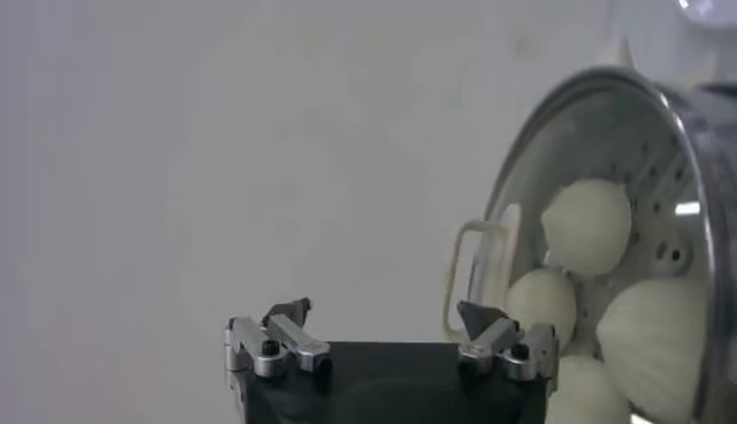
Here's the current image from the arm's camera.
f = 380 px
what depth is point (51, 263) at
[cm] Answer: That's 61.5 cm.
Camera-to-cover at (553, 150) range, in cm? Answer: Depth: 32.4 cm.
between point (631, 201) and point (388, 269) which is further from camera Answer: I think point (388, 269).
Where along the depth axis is point (650, 221), counting from the camera, in cm? Answer: 26.5 cm.
So how far away from us is point (85, 264) in this picture, in cm? Answer: That's 62.8 cm.
In three-dimensional space, how far apart are point (631, 201) and the cover at (553, 150), in cm? Answer: Roughly 7.3 cm in a straight line.
How far is point (85, 264) to point (229, 408), in cm? Answer: I get 33.9 cm.
